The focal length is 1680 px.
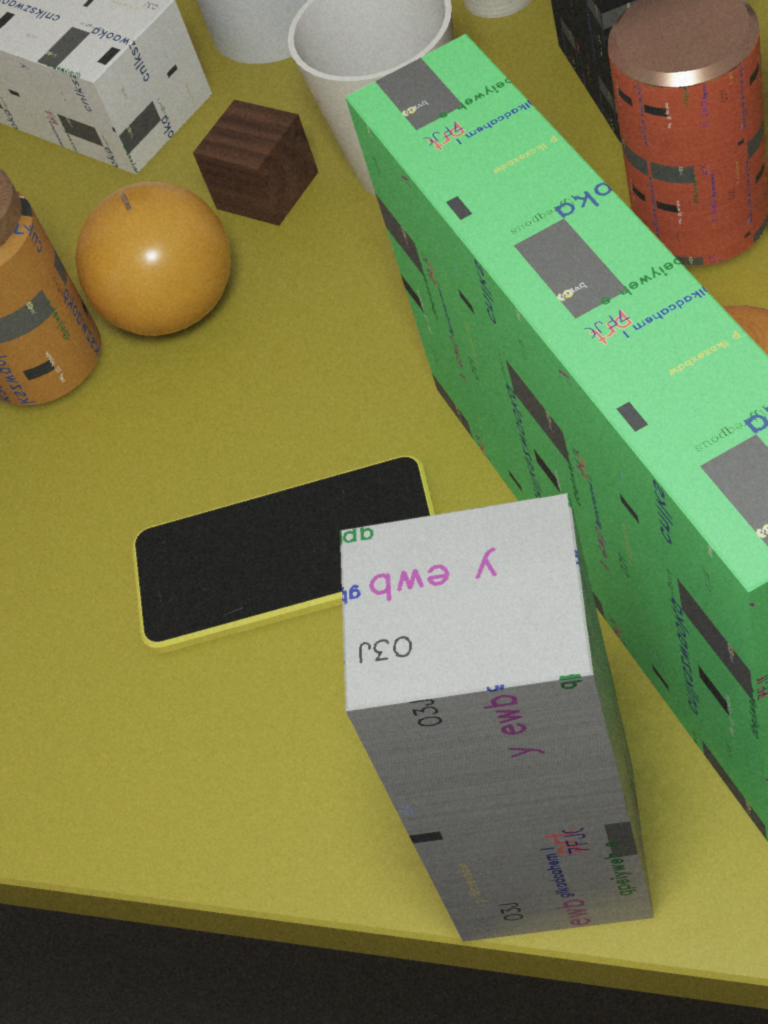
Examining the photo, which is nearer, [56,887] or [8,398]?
[56,887]

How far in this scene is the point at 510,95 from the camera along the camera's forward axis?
2.099ft

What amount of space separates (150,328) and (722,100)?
0.983 ft

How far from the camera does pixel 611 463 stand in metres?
0.567

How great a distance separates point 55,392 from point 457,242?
0.311m

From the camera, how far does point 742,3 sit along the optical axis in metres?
0.737

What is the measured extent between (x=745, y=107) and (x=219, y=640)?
333 mm

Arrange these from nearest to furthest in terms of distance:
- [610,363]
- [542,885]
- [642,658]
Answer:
[610,363], [542,885], [642,658]

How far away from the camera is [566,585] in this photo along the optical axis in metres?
0.504

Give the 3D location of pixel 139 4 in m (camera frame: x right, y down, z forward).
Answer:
(-0.135, -0.280, 0.924)

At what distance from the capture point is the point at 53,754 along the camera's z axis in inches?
29.14

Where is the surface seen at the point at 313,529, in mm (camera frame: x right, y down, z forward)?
(-32, 8, 768)

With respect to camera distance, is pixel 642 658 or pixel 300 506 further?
pixel 300 506

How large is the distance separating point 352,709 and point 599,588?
0.725 feet

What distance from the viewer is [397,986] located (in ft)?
4.281

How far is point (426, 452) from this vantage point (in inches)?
31.10

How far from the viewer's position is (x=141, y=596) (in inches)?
30.26
